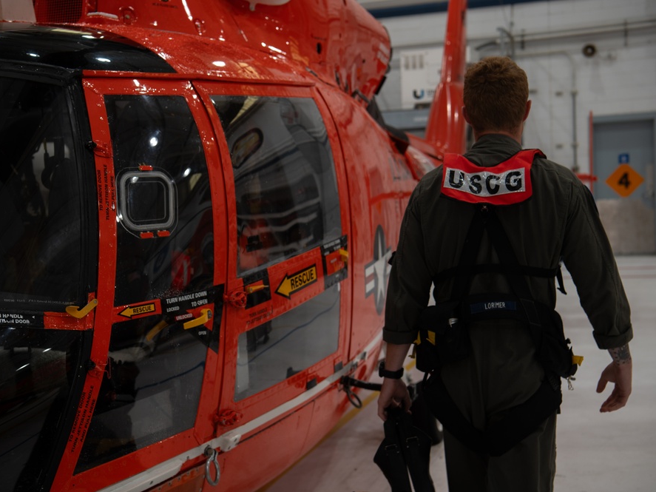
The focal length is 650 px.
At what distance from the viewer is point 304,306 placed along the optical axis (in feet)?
8.51

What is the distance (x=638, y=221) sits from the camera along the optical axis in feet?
45.0

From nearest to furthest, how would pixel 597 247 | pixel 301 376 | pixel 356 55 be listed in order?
pixel 597 247
pixel 301 376
pixel 356 55

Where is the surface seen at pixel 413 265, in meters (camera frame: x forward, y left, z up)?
(2.02, -0.27, -0.06)

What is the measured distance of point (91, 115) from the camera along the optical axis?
190cm

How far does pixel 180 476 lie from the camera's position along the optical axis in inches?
81.6

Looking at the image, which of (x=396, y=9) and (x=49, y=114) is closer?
(x=49, y=114)

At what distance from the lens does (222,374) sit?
2174 millimetres

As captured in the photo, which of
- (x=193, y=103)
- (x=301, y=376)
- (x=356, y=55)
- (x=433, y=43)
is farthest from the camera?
(x=433, y=43)

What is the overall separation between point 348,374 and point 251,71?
4.78 ft

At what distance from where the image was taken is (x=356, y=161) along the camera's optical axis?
127 inches

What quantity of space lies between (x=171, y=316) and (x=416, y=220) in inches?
31.9

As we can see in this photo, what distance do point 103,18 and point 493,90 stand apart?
181cm

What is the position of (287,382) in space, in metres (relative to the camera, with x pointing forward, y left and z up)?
(2.54, 0.16, -0.54)

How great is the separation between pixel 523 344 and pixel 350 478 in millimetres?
2088

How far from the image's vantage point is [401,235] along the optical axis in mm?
2060

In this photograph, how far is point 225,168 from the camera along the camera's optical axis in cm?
221

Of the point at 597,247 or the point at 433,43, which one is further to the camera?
the point at 433,43

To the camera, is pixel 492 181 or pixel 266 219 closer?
pixel 492 181

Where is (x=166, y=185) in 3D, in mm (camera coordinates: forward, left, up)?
(2032, 508, 190)

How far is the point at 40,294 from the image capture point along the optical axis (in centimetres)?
180

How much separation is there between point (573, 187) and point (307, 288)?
1.12m

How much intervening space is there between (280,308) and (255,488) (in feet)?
2.54
